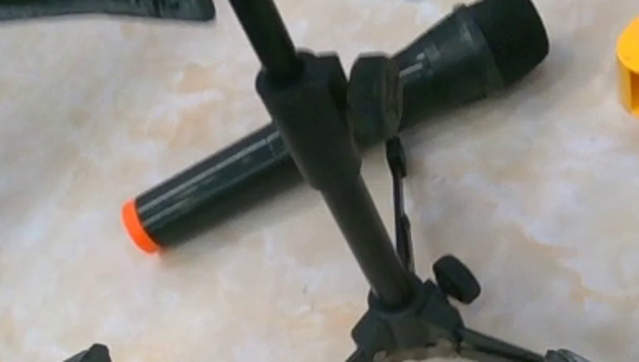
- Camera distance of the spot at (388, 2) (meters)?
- Estimated at 0.469 m.
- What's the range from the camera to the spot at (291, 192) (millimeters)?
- That's 401 mm.
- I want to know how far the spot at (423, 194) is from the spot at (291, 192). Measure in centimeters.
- My estimate is 7.8 cm.
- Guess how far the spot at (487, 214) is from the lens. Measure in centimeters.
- 34.2 cm or so.
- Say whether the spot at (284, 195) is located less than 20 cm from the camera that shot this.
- no
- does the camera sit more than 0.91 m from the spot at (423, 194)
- no
